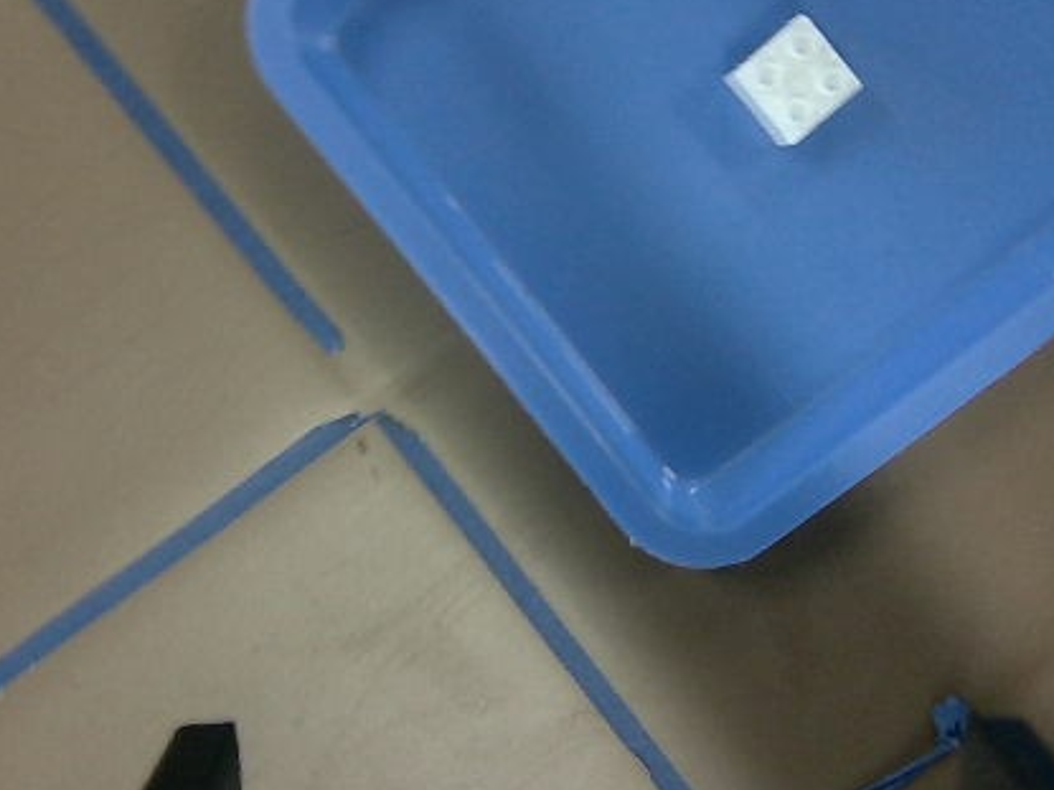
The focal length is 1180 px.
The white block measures 3.5cm across.
